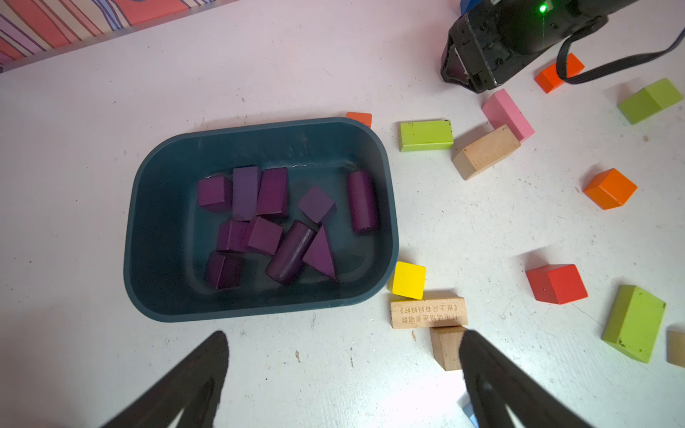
Are your fingers closer to the storage bin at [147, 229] or the yellow cube?
A. the yellow cube
B. the storage bin
Answer:
A
